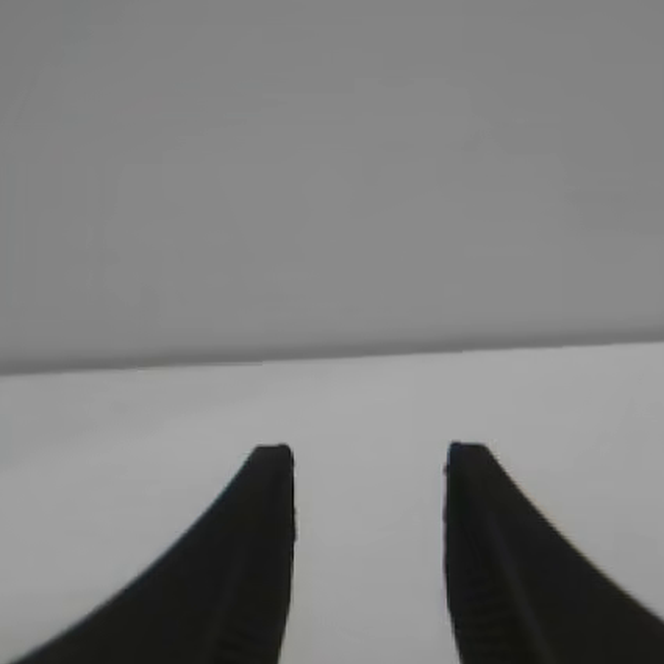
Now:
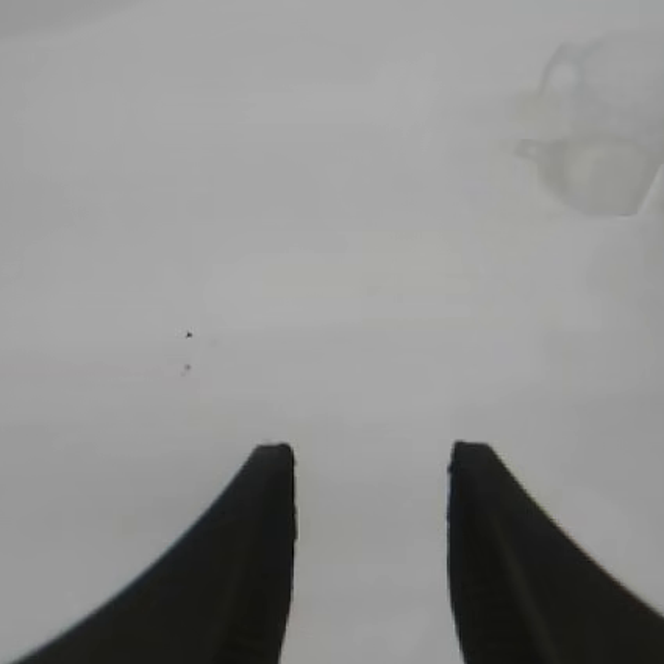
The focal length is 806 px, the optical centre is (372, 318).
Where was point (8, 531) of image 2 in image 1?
out of view
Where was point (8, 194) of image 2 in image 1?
out of view
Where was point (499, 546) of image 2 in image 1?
on the gripper
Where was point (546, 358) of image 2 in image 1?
out of view
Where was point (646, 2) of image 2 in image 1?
out of view
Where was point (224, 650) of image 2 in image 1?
on the gripper
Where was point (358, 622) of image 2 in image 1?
out of view
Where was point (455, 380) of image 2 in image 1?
out of view
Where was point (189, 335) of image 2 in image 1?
out of view
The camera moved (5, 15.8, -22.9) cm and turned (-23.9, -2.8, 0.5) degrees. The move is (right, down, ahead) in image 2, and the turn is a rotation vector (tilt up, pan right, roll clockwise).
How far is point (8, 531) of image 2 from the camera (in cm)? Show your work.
Match in image 1: out of view, so can't triangulate
Depth by eye ≈ 31.2 cm
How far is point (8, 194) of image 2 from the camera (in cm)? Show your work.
Match in image 1: out of view, so can't triangulate
Depth by eye ≈ 41.2 cm
